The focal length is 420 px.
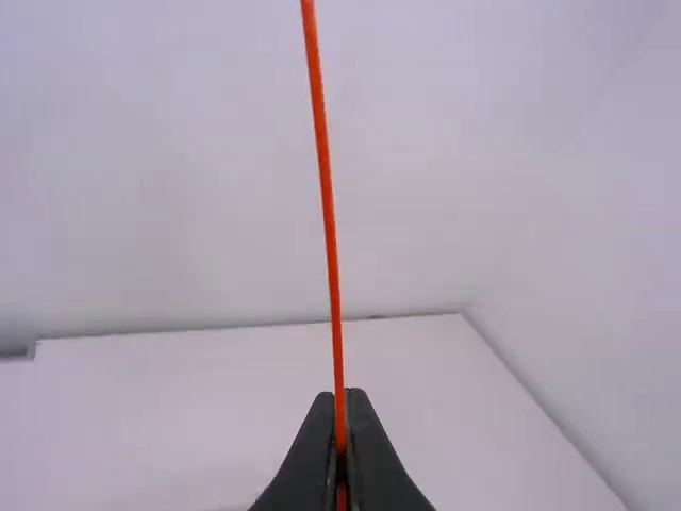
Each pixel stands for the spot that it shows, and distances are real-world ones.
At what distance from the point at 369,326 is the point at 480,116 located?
39.9cm

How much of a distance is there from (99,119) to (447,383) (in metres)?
0.629

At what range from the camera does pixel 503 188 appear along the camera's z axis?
747 millimetres

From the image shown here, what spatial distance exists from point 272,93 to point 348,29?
109 mm

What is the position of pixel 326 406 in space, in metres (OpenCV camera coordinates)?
(-0.003, 0.029, 0.083)

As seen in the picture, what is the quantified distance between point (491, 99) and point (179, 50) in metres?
0.431

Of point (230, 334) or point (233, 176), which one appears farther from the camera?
point (230, 334)

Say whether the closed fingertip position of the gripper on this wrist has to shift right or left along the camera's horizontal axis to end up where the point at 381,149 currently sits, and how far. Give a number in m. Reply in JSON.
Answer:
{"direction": "right", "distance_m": 0.054}

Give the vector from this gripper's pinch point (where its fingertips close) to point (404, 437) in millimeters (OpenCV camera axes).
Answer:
(89, 216, 496)

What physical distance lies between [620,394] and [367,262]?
0.457 metres

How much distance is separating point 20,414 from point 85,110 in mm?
321

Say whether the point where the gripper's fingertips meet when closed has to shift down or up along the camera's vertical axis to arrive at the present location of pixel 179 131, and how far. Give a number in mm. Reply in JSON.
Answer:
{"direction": "up", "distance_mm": 173}

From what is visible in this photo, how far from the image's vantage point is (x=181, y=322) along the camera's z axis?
613 millimetres

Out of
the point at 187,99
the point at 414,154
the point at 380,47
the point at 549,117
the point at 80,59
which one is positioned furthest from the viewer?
the point at 549,117

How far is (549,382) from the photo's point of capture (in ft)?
2.495

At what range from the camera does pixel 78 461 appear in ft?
1.369

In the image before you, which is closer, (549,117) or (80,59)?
(80,59)

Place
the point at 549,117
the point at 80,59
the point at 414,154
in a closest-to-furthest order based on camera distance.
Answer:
the point at 80,59 < the point at 414,154 < the point at 549,117

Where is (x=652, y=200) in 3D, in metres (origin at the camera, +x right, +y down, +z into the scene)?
(0.477, -0.092, 0.633)

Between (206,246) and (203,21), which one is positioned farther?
(206,246)

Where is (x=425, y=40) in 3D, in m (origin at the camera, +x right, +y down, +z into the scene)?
(0.102, -0.268, 0.507)

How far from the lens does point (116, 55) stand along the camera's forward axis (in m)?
0.381

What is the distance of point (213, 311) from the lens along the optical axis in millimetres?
627

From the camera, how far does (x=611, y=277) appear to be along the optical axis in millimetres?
679

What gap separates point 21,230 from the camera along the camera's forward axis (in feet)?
1.441

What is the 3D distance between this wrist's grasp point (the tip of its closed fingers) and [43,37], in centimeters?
42.5

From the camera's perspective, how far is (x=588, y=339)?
0.704 metres
